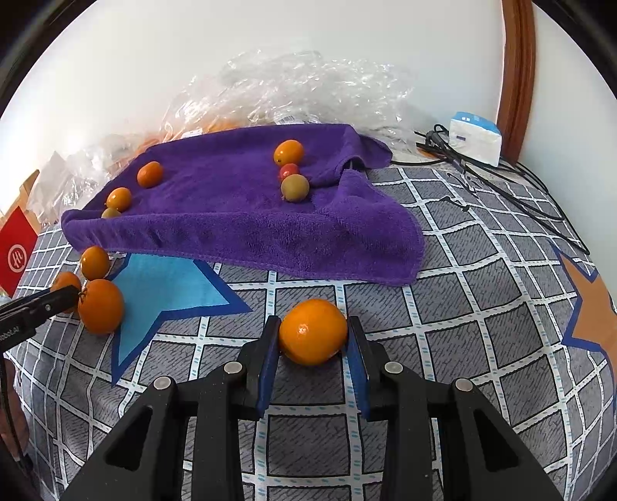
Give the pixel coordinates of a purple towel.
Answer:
[231,208]

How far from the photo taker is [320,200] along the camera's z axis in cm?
19.5

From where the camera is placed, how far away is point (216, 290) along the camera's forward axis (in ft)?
0.494

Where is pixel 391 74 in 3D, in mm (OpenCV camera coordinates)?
(119, -283, 262)

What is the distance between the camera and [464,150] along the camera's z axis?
0.285 metres

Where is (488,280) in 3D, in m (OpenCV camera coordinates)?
(0.123, 0.013, 0.133)

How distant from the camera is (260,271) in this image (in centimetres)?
15.9

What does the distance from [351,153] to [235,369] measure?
7.85 inches

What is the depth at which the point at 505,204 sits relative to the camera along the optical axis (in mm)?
207

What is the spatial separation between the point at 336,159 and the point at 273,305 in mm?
154

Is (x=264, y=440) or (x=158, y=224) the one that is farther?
(x=158, y=224)

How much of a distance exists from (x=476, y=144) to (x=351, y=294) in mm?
326

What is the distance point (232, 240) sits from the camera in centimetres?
15.1

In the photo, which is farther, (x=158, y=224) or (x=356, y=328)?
(x=158, y=224)

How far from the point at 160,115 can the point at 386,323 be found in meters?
0.580

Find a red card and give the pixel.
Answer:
[17,254]

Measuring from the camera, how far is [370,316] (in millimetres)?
132

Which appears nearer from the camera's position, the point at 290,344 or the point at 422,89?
the point at 290,344

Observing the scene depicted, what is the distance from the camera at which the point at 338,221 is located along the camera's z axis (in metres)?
0.133

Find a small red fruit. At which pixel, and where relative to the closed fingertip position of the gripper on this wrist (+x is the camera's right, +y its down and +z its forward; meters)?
(289, 169), offset (-0.023, -0.122, 0.079)
